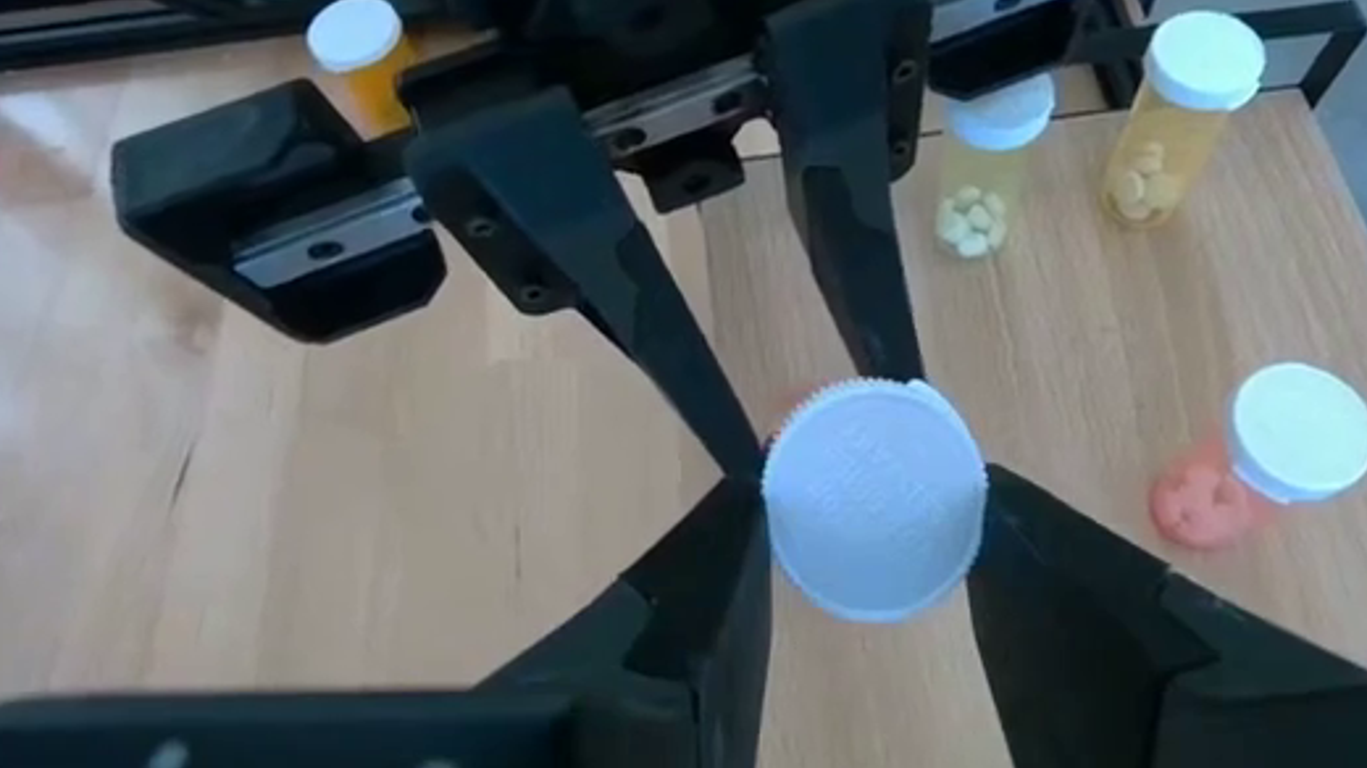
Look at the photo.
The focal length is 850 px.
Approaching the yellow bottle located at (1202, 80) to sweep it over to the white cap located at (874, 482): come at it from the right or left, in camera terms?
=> right
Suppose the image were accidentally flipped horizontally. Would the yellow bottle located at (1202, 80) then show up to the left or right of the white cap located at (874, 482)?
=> left
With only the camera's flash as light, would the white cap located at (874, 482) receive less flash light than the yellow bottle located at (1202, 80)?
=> no
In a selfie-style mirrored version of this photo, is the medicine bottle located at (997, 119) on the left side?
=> yes
